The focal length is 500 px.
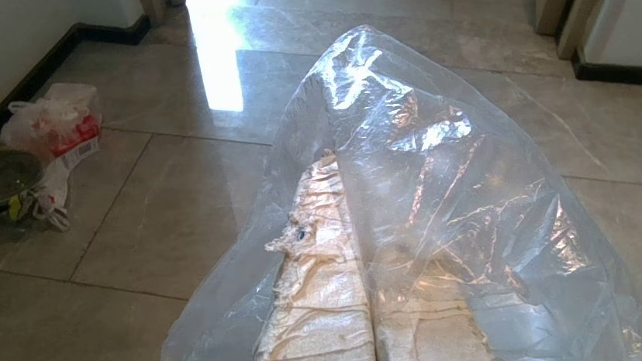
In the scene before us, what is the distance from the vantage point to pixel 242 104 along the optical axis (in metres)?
1.225

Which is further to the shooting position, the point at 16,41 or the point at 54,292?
the point at 16,41

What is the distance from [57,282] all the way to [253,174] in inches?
16.63

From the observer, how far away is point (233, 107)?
48.03 inches

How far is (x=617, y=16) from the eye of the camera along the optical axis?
1.176 meters

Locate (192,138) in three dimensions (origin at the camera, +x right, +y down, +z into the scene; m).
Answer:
(-0.294, -0.096, 1.142)

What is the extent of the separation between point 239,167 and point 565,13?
3.198 ft

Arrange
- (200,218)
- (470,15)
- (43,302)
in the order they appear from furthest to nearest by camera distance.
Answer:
(470,15)
(200,218)
(43,302)

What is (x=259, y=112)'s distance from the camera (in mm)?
1205

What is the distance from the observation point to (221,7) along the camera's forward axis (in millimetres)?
1565

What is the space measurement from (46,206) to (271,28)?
0.824 meters

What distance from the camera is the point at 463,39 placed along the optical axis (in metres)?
1.429

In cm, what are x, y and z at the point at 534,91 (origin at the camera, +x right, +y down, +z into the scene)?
(52.7, -21.9, 125.7)

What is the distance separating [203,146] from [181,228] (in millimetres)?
237

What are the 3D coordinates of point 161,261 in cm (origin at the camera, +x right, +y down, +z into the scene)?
(-29.2, 14.8, 90.4)

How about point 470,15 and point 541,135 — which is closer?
point 541,135

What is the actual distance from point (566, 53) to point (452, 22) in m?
0.327

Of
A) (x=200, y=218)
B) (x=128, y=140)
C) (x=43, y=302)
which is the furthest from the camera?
(x=128, y=140)

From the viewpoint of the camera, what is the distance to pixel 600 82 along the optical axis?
128.0cm

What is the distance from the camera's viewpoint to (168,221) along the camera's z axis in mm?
972

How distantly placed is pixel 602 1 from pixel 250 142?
884 mm

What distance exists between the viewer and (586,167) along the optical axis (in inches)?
42.05
